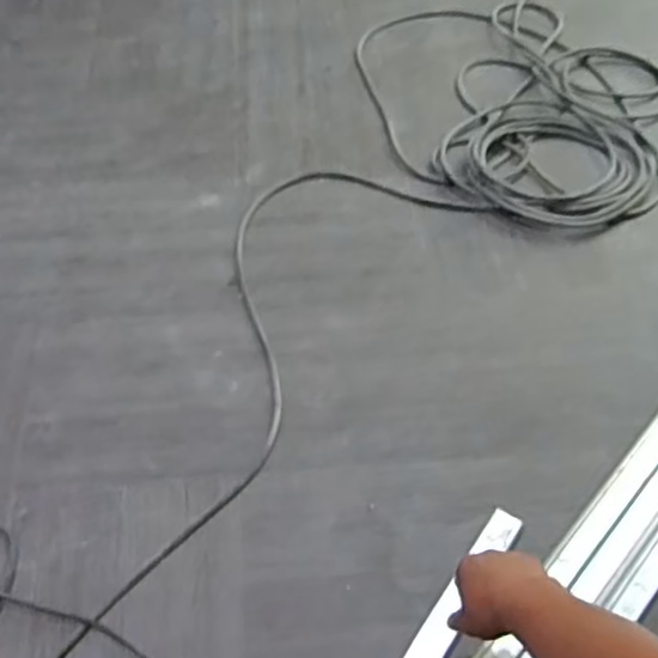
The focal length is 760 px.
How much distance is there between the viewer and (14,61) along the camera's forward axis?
181.4 centimetres

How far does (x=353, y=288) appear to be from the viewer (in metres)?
1.269

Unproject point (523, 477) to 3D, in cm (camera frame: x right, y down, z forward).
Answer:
(26.3, 20.3, 100.7)

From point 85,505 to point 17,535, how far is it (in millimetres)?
94

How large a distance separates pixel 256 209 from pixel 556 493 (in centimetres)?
74.0

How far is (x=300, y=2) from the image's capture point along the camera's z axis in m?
1.941

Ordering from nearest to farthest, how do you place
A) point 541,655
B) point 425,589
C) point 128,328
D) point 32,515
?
point 541,655 → point 425,589 → point 32,515 → point 128,328

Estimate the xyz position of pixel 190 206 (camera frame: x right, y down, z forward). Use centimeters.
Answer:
(-25.4, -21.7, 144.4)

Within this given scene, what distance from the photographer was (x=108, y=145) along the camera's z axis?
5.150 feet

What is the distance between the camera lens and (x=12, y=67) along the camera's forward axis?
1795mm

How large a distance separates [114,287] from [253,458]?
445 millimetres

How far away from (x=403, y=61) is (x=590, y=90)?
40.1 cm

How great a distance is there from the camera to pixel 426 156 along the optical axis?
1485 mm

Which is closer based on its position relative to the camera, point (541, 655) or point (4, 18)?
point (541, 655)

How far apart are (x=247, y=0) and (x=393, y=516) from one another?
1437mm

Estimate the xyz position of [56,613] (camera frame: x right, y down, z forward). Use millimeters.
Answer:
(-333, 348, 887)

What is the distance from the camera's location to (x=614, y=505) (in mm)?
959

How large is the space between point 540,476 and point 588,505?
0.238 ft

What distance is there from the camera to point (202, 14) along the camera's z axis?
74.65 inches

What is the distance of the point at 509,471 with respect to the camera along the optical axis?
101.4 cm

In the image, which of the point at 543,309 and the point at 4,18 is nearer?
the point at 543,309

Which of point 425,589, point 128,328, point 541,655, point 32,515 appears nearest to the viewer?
point 541,655

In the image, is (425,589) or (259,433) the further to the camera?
(259,433)
